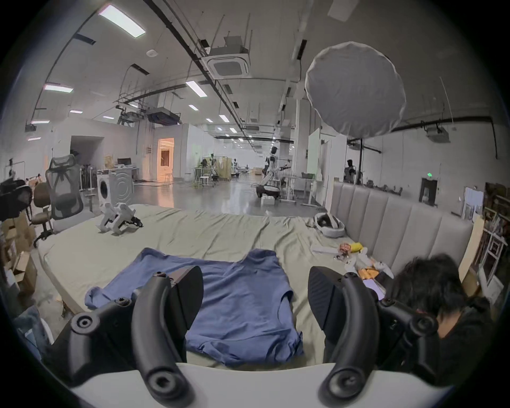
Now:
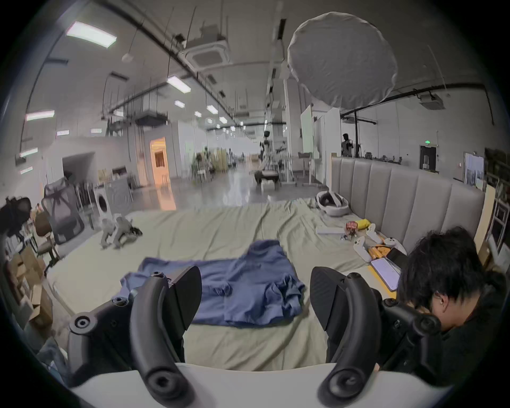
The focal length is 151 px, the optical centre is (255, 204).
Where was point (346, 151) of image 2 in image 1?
[348, 177]
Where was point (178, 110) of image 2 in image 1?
[191, 112]
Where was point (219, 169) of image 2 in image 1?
[222, 177]
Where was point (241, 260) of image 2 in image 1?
[239, 264]
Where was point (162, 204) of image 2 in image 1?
[160, 202]
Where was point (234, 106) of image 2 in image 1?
[245, 118]
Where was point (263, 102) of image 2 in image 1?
[274, 118]
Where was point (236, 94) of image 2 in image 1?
[249, 107]
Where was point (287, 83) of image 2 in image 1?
[300, 104]
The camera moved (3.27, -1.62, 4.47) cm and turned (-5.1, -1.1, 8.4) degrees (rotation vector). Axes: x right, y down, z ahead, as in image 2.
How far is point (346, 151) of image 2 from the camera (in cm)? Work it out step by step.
Same point in image 1: (348, 177)
Lens distortion: too large to triangulate
Depth by eye ≈ 420.4 cm
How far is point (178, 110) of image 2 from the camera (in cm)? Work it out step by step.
Same point in image 1: (191, 112)
Lens distortion: too large to triangulate
Depth by eye ≈ 601.0 cm
